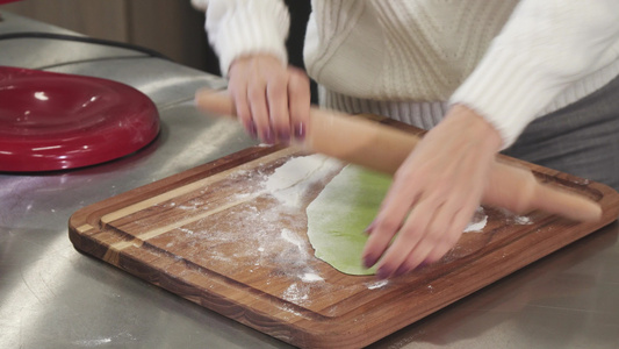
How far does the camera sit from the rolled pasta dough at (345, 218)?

1272mm

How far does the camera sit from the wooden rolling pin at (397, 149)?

1215mm

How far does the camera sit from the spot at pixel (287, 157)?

1397mm

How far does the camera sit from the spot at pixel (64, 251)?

1228mm

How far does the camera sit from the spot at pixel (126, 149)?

1431mm

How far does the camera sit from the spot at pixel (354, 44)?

1464mm

